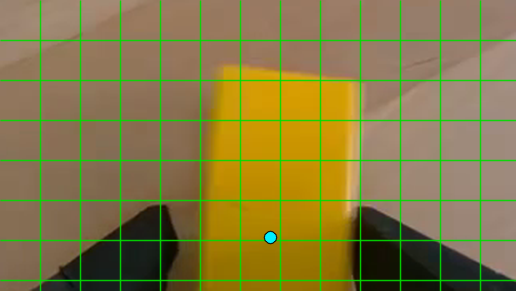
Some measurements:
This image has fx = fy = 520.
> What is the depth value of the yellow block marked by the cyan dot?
Roughly 9cm from the viewpoint.
